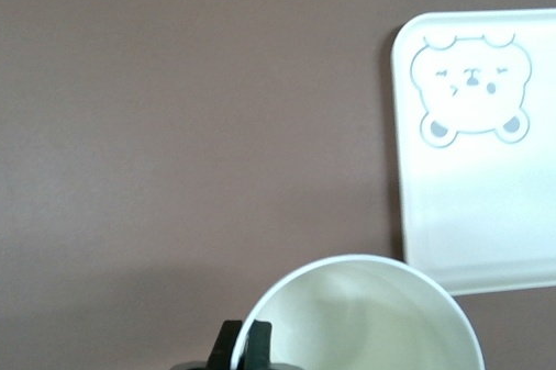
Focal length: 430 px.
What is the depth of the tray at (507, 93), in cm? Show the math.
True size ~ 22.5 cm
Edge pixels: (504, 11), (514, 288)
Apparent size = sqrt((514 - 504)**2 + (288 - 11)**2) = 277 px
Depth = focal length * true size / apparent size = 430 * 22.5 / 277 = 34.9 cm
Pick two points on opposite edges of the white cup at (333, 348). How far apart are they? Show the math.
True size ~ 8.9 cm
Edge pixels: (235, 345), (481, 353)
Apparent size = sqrt((481 - 235)**2 + (353 - 345)**2) = 246 px
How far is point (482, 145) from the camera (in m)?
0.344
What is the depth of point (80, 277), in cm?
32.4
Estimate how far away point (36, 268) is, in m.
0.321
